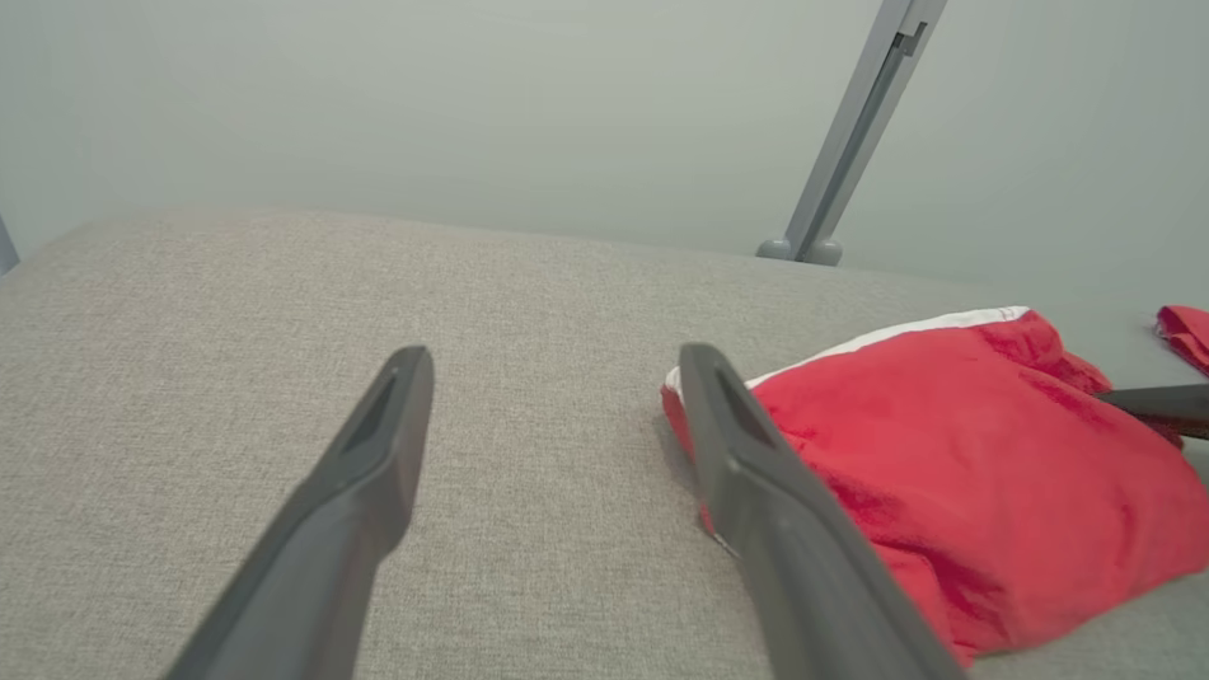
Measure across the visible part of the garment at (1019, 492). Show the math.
Actual span ≈ 15.6 cm
Edge pixels: (892, 328), (1108, 607)
Apparent span = √((1108 − 892)² + (607 − 328)²) = 353 px
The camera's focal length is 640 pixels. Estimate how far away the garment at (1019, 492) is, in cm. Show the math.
Depth = focal length × actual span / apparent span = 640 × 15.6 / 353 = 28.3 cm
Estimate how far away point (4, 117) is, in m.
0.640
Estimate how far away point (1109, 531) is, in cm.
25.7
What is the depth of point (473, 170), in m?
0.712
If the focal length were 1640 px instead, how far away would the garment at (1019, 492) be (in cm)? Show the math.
Depth = focal length × actual span / apparent span = 1640 × 15.6 / 353 = 72.5 cm
